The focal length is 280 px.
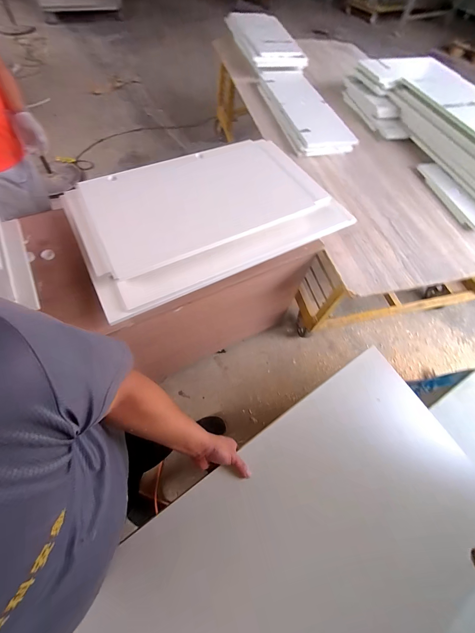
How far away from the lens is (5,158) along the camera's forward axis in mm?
1033

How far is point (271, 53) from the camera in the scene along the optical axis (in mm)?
1581

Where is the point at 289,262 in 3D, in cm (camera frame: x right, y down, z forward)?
(18.9, -20.4, 102.0)

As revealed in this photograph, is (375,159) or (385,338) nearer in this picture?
(375,159)

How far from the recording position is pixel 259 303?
1238 millimetres

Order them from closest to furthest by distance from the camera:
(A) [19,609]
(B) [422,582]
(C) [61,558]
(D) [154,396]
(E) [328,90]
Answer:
(A) [19,609] → (C) [61,558] → (D) [154,396] → (B) [422,582] → (E) [328,90]

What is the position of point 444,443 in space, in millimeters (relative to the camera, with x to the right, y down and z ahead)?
(519, 317, 748)

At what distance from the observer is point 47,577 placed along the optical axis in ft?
0.88

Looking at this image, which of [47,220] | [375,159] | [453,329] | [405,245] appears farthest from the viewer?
[453,329]

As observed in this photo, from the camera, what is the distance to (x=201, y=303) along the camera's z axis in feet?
3.12

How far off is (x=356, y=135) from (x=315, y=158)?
30.3cm

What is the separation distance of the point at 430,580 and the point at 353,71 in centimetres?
219.4

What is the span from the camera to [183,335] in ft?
3.59

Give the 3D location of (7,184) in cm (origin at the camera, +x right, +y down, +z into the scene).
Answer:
(-98.9, -56.7, 109.5)

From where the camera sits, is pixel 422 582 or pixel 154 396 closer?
pixel 154 396

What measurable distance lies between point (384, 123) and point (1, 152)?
1853 mm

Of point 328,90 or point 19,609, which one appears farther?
point 328,90

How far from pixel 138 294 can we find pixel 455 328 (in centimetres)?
204.5

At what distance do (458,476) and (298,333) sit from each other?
1.01m

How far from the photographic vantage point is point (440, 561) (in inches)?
25.90

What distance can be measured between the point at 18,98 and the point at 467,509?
2.03m

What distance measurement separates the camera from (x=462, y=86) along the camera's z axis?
125.3 centimetres

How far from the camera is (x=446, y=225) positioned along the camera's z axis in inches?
47.38
